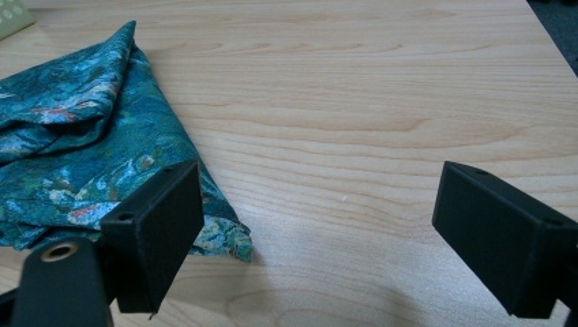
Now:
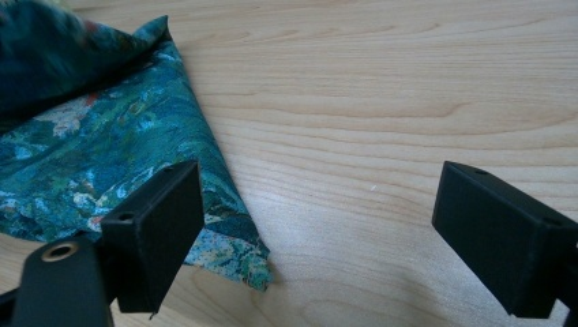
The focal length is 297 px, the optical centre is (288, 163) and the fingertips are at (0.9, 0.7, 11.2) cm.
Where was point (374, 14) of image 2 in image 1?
[342, 32]
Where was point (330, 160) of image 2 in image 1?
[302, 171]
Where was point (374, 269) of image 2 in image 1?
[346, 276]
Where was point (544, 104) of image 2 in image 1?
[493, 121]
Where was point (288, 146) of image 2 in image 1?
[261, 157]
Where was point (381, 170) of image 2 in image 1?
[351, 181]
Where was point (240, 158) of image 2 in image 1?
[213, 169]
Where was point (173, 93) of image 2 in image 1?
[145, 93]
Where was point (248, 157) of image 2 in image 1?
[222, 168]
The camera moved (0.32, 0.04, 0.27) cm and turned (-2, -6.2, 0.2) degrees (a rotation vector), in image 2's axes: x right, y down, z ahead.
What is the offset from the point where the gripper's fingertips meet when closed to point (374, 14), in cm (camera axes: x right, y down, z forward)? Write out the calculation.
Match in image 1: (342, 32)
Lens distortion: small
Corrected for the turn = (342, 32) rotated by (2, 6.2, -0.2) degrees = (377, 15)
Shift in x = 377 - 374 = 3 px, too small to triangulate
Depth by eye ~ 26.2 cm
Right of the camera = (x - centre x) * depth / focal length = (374 - 288) * 26.2 / 297 = 7.6 cm
Down from the camera = (y - centre y) * depth / focal length = (14 - 163) * 26.2 / 297 = -13.1 cm
From the fingertips = (right, down, depth) - fingertips = (7.6, -13.1, 26.2) - (0.9, 0.7, 11.2) = (6.7, -13.8, 15.0) cm
Is that point where the fingertips would close? no
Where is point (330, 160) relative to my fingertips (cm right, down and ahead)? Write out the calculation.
Match in image 1: (302, 171)
Lens distortion: small
Corrected for the turn = (302, 171) rotated by (2, 6.2, -0.2) degrees = (335, 161)
Shift in x = 335 - 330 = 5 px, too small to triangulate
Depth by eye ~ 16.0 cm
Right of the camera = (x - centre x) * depth / focal length = (330 - 288) * 16.0 / 297 = 2.3 cm
Down from the camera = (y - centre y) * depth / focal length = (160 - 163) * 16.0 / 297 = -0.2 cm
From the fingertips = (right, down, depth) - fingertips = (2.3, -0.2, 16.0) - (0.9, 0.7, 11.2) = (1.4, -0.9, 4.8) cm
Is that point where the fingertips would close? no
